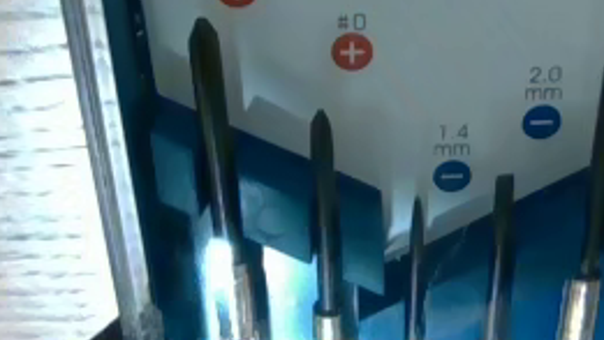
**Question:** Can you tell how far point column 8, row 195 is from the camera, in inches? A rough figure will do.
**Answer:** Around 5 in

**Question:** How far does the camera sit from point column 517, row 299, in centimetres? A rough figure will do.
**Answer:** Around 7 cm

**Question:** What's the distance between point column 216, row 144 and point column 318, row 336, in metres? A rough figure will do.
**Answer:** Around 0.02 m

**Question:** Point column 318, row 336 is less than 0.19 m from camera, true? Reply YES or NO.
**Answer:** YES

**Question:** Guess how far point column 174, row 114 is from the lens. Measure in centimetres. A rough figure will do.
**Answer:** Around 7 cm

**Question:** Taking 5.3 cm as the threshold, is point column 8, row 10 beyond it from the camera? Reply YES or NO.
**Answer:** YES

